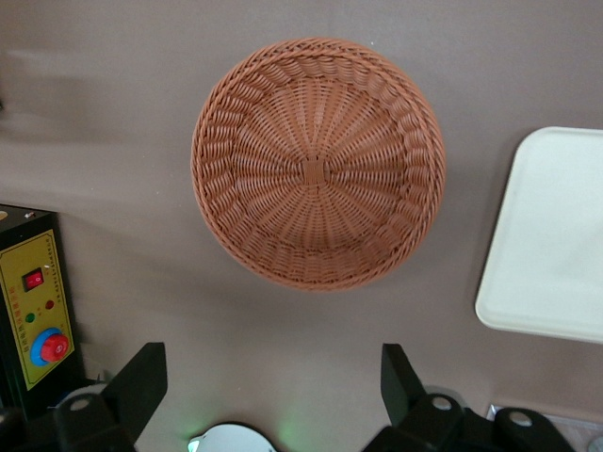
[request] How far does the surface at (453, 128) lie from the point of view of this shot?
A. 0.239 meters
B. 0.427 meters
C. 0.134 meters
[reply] B. 0.427 meters
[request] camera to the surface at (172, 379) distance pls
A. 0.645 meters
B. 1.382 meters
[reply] A. 0.645 meters
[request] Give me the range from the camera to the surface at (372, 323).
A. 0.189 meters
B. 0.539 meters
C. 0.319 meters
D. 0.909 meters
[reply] B. 0.539 meters
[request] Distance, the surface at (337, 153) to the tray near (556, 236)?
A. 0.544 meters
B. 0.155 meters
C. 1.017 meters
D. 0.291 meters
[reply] D. 0.291 meters
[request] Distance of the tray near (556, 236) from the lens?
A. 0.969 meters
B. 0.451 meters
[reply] B. 0.451 meters
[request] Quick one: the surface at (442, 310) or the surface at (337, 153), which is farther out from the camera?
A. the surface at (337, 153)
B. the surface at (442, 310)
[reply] B. the surface at (442, 310)
